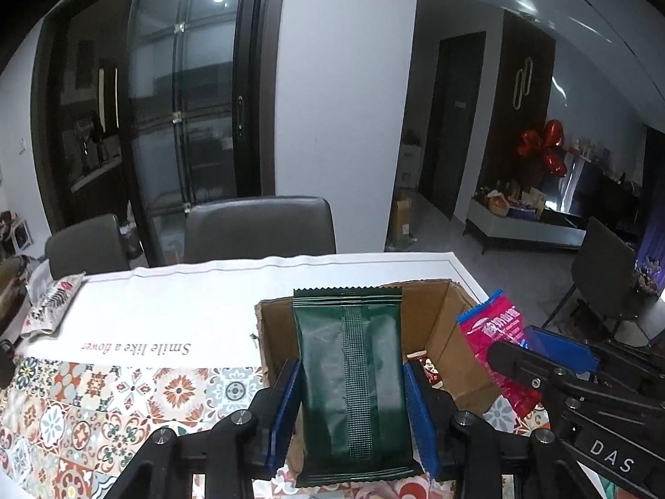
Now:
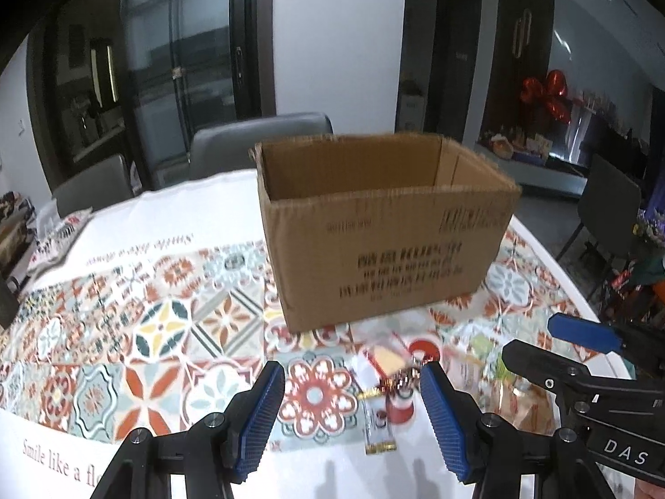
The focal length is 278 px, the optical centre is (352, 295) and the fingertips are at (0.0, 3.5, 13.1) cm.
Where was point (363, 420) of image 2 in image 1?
out of view
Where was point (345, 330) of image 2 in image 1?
[344, 477]
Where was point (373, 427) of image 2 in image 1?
out of view
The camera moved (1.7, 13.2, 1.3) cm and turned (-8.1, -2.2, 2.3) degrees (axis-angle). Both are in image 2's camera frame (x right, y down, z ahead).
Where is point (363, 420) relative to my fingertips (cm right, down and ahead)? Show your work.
Match in image 1: out of view, so can't triangulate
Depth ≈ 22.2 cm
Right of the camera ≈ 0.9 cm
Down from the camera ≈ 10.7 cm
Offset = (right, down, depth) − fingertips = (0.9, 10.7, 22.2) − (0.0, 3.5, 13.1) = (0.9, 7.2, 9.1) cm
Between the fingers? no
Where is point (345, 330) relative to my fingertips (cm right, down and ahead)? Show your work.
Match in image 1: (344, 477)
Lens distortion: too large to triangulate
Depth ≈ 28.5 cm
Right of the camera = (x − centre x) × depth ÷ focal length = (345 − 352) × 28.5 ÷ 278 = -0.7 cm
Down from the camera = (y − centre y) × depth ÷ focal length = (330 − 295) × 28.5 ÷ 278 = 3.6 cm
Offset = (right, down, depth) − fingertips = (-0.7, 3.6, 28.5) − (0.0, 3.5, 13.1) = (-0.7, 0.1, 15.4) cm
Between the fingers? no
